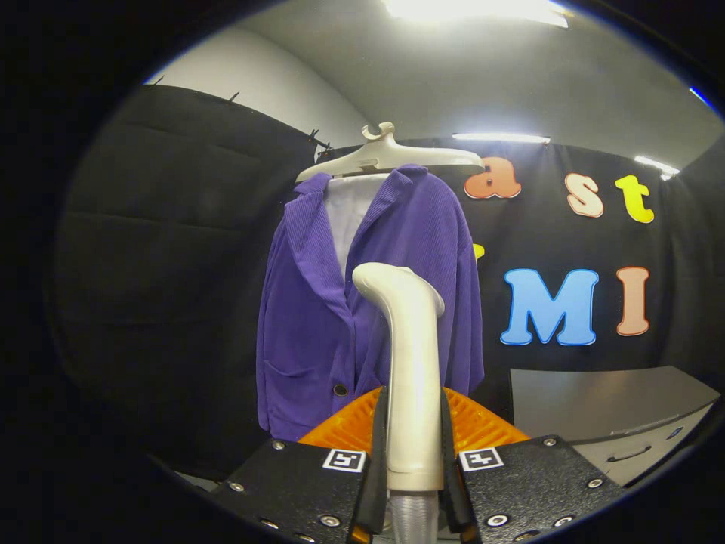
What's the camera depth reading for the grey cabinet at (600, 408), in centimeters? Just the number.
21.3
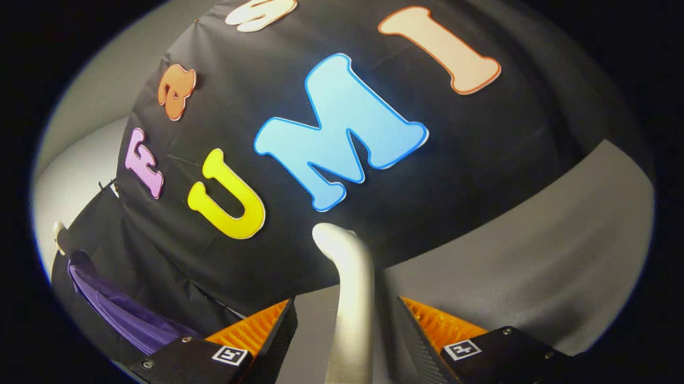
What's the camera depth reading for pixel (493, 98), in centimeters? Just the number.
34.2
